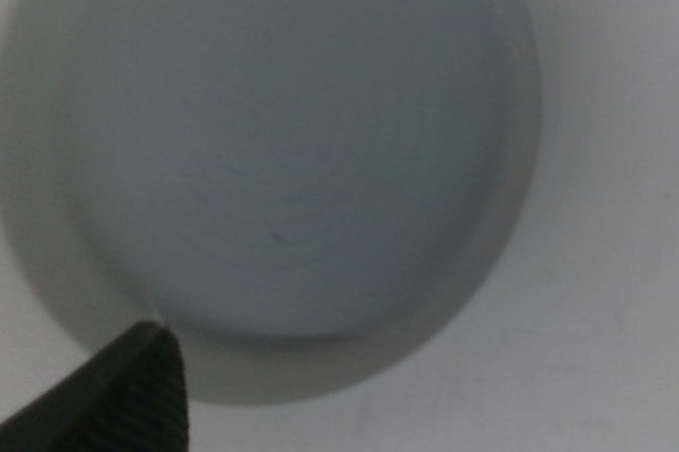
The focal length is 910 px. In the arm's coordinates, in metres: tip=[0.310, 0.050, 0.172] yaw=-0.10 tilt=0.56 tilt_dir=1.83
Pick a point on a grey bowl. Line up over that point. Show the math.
Grey bowl: pixel (272, 112)
Where the gripper would land: (550, 346)
Error right in the image: about -0.089 m
Error up in the image: about 0.074 m
Image right, in the arm's axes = (cos(yaw), sin(yaw)) = (cos(-0.10), sin(-0.10)) = (0.995, -0.100)
Image up, in the arm's axes = (-sin(yaw), cos(yaw)) = (0.100, 0.995)
Move = error right * image right + error up * image up = -0.089 * (0.995, -0.100) + 0.074 * (0.100, 0.995) = (-0.081, 0.083) m
Target = tip + move = (0.310, 0.050) + (-0.081, 0.083) = (0.229, 0.133) m
Length of the move = sqrt((-0.081)^2 + 0.083^2) = 0.116 m
Already lined up (within 0.02 m)? 0.116 >= 0.02, so no
